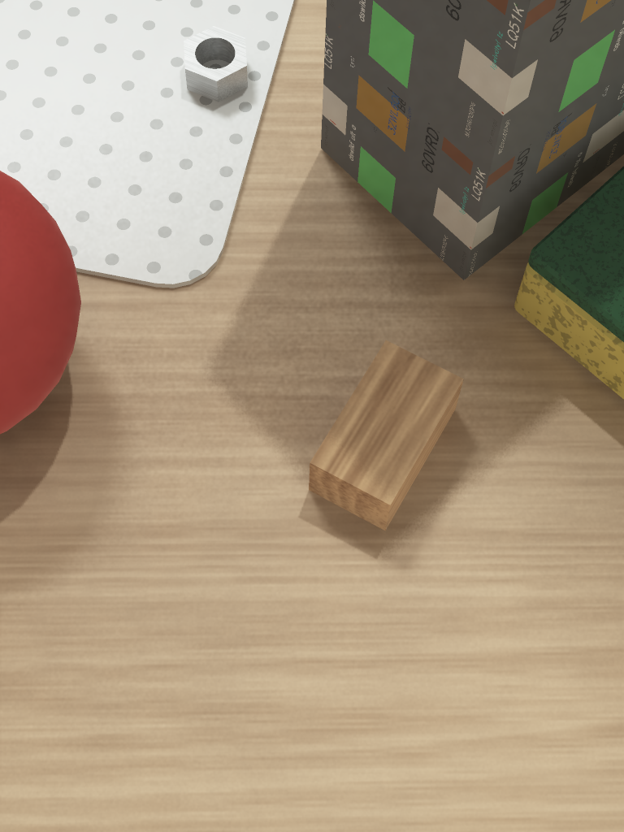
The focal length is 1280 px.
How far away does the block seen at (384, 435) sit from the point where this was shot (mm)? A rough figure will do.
approx. 338 mm

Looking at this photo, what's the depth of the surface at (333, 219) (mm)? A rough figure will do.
approx. 389 mm

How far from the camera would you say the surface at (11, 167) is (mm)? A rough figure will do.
approx. 393 mm

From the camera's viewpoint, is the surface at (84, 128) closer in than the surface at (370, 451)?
no

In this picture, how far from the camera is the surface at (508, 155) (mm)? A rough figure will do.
approx. 332 mm

